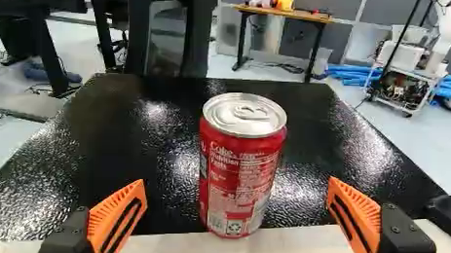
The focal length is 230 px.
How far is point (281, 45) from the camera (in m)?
3.113
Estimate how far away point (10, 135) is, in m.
1.466
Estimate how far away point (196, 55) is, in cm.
66.4
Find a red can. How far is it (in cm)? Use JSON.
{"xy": [243, 125], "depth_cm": 14.4}
